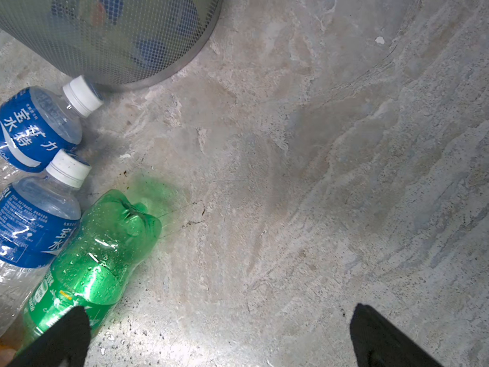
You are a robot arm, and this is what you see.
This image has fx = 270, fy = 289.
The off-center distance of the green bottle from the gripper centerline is 10 centimeters to the left.
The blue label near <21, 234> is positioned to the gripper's left.
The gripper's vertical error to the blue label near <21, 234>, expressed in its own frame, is 5 centimeters down.
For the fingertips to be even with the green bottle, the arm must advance 8 centimeters.
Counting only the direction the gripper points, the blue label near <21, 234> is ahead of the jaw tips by 10 centimeters.
